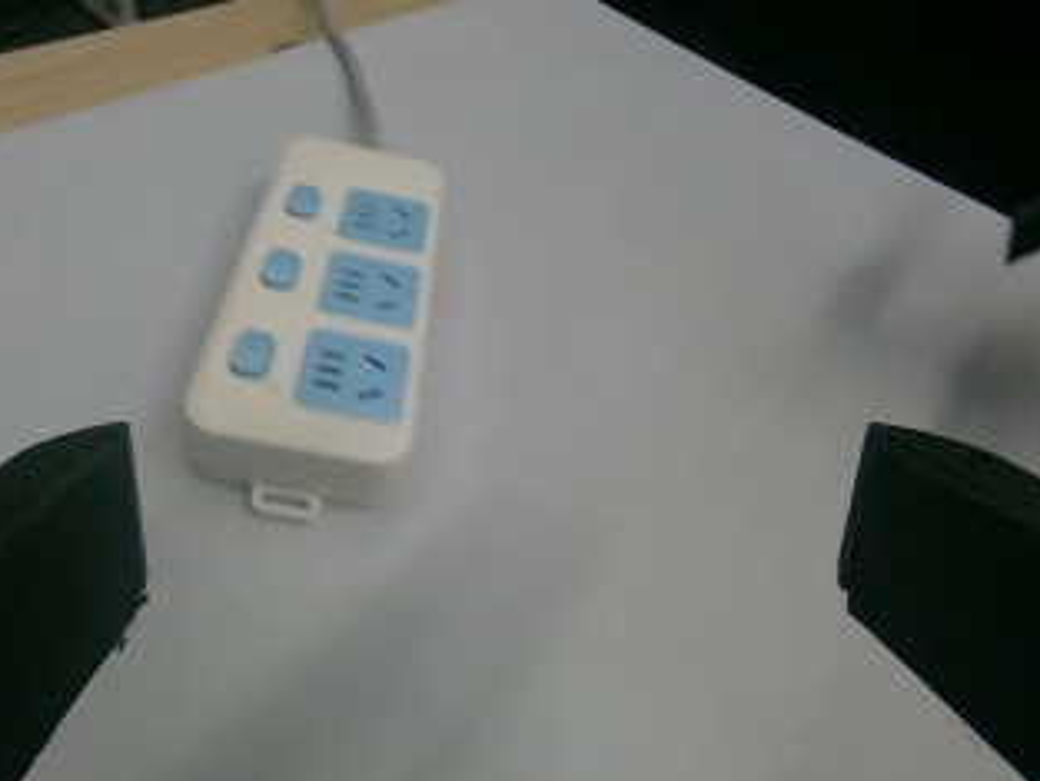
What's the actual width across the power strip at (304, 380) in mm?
71
